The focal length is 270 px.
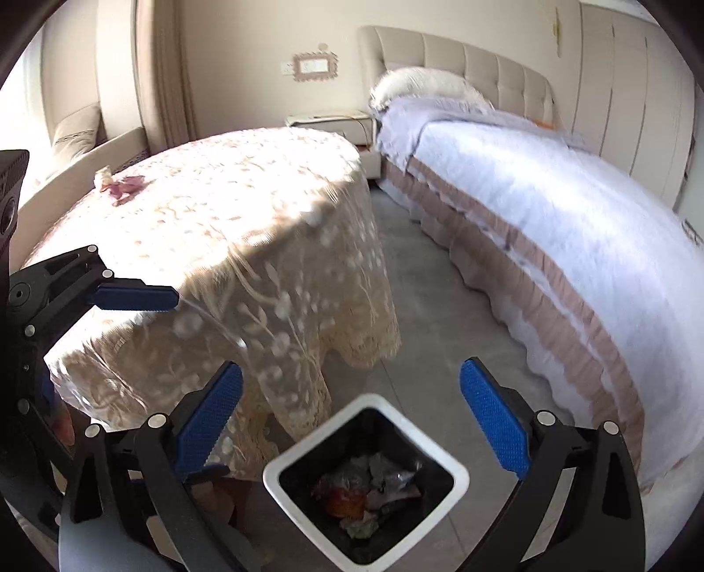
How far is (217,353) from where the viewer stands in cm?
19.3

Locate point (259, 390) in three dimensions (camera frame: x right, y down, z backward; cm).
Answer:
(-11.1, 12.0, -29.4)

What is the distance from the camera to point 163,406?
0.179 m

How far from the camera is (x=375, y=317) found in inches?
15.64

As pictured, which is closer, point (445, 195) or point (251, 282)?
point (251, 282)

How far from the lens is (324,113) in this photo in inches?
53.22

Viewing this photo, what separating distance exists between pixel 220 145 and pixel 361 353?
538 millimetres

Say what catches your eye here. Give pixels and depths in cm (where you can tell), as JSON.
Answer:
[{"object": "floor", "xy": [435, 299], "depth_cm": 88.8}, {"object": "collected trash", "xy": [365, 488], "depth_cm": 43.4}, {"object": "lace tablecloth", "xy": [264, 273]}, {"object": "bin", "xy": [281, 477], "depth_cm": 28.3}, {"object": "bed", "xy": [550, 211], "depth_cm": 50.2}]

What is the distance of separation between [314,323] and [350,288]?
6.5 cm

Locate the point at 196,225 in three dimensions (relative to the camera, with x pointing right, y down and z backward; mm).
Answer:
(-151, -62, -227)

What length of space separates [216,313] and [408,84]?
159.1cm

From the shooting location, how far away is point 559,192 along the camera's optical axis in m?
0.481

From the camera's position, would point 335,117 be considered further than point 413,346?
Yes

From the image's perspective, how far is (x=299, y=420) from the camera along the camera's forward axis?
31.0cm

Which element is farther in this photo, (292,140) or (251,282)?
(292,140)

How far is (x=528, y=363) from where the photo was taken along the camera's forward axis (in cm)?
66.2

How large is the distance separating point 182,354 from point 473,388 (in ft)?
0.637

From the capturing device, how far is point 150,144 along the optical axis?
33.94 inches
